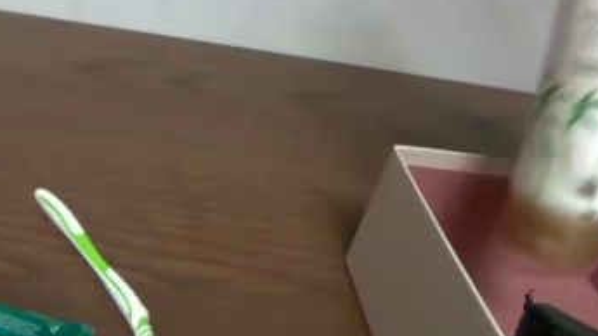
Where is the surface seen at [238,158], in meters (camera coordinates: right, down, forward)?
(-0.048, -0.008, 0.440)

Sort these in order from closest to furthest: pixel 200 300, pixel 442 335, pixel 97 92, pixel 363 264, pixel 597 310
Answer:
pixel 442 335
pixel 200 300
pixel 363 264
pixel 597 310
pixel 97 92

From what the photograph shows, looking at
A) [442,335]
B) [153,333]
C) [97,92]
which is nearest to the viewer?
[442,335]

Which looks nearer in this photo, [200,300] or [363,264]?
[200,300]

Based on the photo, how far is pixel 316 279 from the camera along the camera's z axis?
0.356 meters

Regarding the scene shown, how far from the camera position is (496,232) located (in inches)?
15.02

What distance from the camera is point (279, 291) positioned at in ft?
1.111

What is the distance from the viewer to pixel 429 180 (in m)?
0.344

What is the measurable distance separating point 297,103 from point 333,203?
5.86 inches

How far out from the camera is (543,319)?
9.4 cm

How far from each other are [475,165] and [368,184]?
12.5 cm

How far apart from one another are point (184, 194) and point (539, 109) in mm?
224

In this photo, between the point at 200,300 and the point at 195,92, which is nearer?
the point at 200,300

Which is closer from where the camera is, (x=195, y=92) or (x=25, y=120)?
(x=25, y=120)

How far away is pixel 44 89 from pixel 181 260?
0.699ft

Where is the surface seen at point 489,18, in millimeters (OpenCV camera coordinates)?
(214, -171, 656)

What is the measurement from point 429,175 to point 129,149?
0.701 feet

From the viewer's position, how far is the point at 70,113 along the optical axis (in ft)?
1.396

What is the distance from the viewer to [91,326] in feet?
0.920

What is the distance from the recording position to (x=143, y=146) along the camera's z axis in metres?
0.418

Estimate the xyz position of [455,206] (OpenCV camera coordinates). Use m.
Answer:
(0.095, 0.024, 0.362)

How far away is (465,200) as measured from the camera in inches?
14.17

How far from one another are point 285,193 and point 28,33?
0.305 meters
